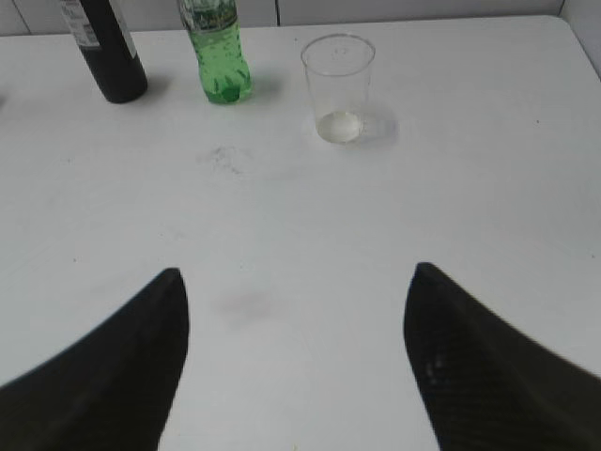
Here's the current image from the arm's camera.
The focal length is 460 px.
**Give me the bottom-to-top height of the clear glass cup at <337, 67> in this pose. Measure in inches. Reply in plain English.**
It stands 3.4 in high.

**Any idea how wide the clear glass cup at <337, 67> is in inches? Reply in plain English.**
The clear glass cup at <337, 67>: about 2.4 in.

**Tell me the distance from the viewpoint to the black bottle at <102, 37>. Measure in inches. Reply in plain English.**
About 20.4 in from the camera.

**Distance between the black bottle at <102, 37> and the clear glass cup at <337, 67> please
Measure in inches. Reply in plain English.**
Straight line: 10.4 in.

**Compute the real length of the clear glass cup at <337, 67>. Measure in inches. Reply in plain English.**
That's around 4.2 in.

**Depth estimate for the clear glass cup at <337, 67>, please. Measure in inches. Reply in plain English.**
The depth is 19.4 in.

